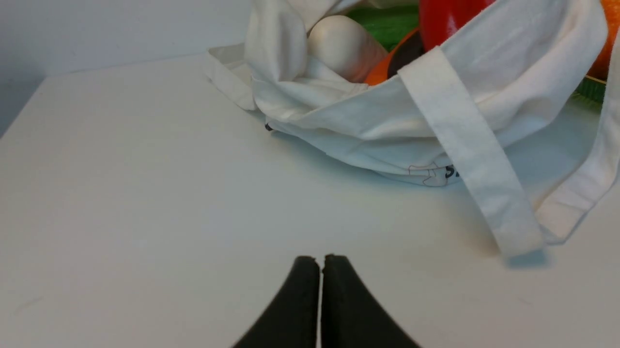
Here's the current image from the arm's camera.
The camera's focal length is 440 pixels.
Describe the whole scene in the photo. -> A white fabric bag with wide straps lies on a plain pale tabletop, with colorful rounded items in red, orange, green and a pale shade showing at its opening. One strap hangs down toward the front, and most of the table is empty. The dark tips of a gripper show at the bottom edge.
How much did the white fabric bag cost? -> The photo can't show what the bag cost.
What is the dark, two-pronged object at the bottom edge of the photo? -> A gripper
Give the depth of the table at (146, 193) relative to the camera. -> 36.5 cm
